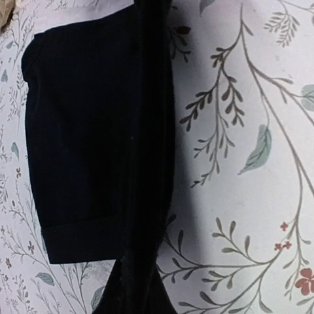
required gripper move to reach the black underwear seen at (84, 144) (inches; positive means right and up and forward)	-1.5, +1.0, +3.3
